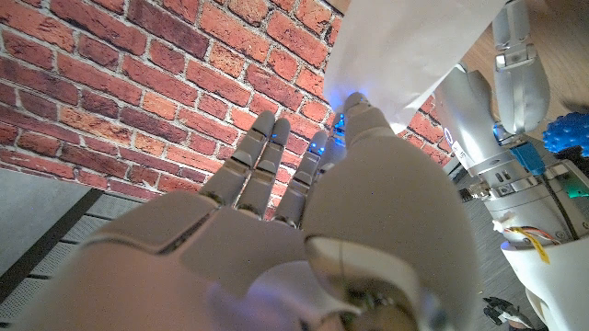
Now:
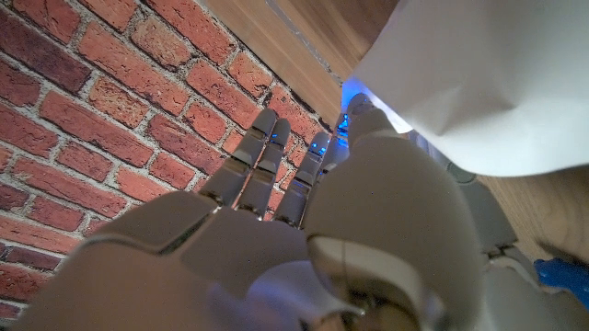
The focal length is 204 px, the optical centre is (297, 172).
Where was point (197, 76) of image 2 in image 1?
[274, 26]
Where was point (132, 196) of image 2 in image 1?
[241, 128]
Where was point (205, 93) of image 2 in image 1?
[280, 39]
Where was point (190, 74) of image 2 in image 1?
[269, 25]
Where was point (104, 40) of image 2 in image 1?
[213, 14]
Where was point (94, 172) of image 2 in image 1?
[218, 113]
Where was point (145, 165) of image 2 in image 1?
[247, 105]
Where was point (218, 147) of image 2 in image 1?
[293, 83]
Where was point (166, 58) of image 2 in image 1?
[251, 16]
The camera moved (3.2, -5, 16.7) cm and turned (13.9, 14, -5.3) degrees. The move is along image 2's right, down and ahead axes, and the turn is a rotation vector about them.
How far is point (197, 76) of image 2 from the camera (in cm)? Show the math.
Same point in image 1: (274, 26)
Lens distortion: small, but non-square pixels can throw off triangulation
Estimated depth: about 42.5 cm
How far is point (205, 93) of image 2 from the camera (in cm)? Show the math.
Same point in image 1: (280, 39)
Lens distortion: small, but non-square pixels can throw off triangulation
Estimated depth: about 44.0 cm
